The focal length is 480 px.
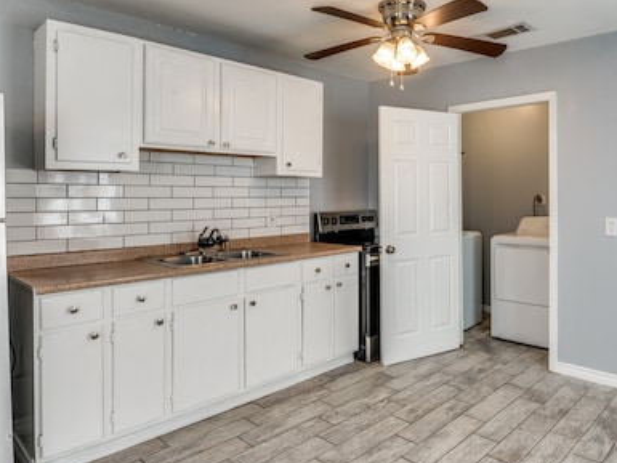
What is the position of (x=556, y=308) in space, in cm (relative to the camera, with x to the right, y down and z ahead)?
(190, 59, 348)

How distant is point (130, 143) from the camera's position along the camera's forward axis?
2955mm

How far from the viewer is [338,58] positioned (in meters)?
3.99

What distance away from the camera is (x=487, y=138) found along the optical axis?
17.5 feet

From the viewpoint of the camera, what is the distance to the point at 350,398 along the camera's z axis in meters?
3.25

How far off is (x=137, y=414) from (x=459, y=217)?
287 centimetres

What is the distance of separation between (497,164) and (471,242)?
1.23 metres

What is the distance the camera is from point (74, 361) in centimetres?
251

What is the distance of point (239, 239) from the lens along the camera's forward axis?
152 inches

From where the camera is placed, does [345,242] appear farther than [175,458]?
Yes

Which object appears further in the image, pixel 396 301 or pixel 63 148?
pixel 396 301

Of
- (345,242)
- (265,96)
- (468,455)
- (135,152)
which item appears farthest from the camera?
(345,242)

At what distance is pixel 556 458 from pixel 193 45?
11.4ft

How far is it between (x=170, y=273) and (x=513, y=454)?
2091 millimetres

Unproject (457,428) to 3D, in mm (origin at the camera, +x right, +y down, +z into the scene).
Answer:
(878, 1147, 2752)

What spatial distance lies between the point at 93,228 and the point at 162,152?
2.19ft

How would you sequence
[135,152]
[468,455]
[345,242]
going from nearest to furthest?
[468,455] → [135,152] → [345,242]

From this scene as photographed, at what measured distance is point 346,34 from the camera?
11.2 feet

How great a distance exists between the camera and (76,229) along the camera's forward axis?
3.08 metres

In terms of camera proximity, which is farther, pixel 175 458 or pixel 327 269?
pixel 327 269

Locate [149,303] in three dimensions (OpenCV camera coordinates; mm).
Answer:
(-841, 385, 2732)

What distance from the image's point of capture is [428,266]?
3998 millimetres

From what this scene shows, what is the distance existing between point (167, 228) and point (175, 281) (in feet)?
2.45
